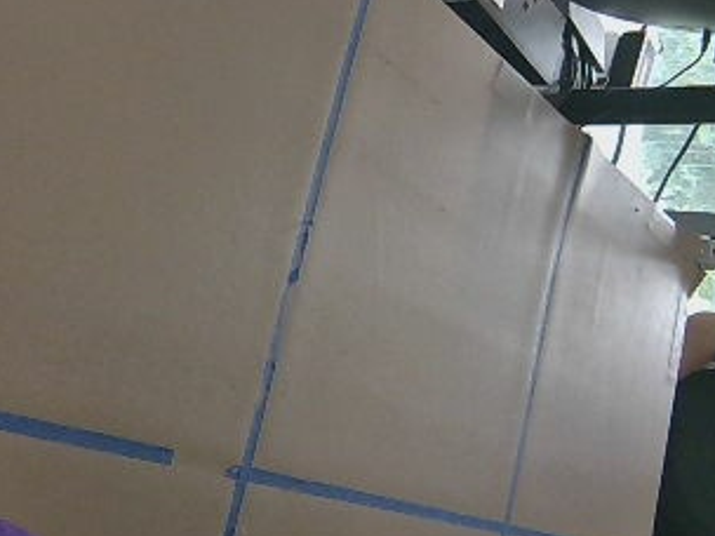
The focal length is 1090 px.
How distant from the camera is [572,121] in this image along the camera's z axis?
44.65 inches

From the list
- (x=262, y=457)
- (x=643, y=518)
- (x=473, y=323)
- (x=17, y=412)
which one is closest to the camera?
(x=17, y=412)

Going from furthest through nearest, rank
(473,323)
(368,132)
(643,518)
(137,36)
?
(643,518) > (473,323) > (368,132) > (137,36)

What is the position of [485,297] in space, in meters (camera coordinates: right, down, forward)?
(0.114, 0.026, 0.993)

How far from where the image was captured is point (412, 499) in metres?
0.918

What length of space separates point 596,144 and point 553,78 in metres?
0.085

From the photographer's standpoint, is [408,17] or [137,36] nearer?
[137,36]

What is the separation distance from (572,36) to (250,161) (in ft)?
1.992

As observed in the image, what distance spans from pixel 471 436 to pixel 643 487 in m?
0.447

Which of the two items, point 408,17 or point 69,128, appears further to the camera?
point 408,17

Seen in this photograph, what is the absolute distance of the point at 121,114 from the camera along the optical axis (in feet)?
2.021

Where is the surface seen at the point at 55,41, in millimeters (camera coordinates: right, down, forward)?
(-162, -122, 573)

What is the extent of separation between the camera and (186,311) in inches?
26.60

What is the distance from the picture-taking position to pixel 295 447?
0.779 m

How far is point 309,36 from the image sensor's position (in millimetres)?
752

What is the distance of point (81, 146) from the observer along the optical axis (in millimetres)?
594

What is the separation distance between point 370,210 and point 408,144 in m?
0.071

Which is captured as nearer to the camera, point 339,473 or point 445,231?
point 339,473

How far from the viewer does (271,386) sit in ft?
2.470

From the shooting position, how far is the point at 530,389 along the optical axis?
1.080 m

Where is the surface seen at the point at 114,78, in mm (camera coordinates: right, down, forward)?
(-138, -107, 608)

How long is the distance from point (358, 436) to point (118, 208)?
1.010ft

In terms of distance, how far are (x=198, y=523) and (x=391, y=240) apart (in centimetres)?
27.1
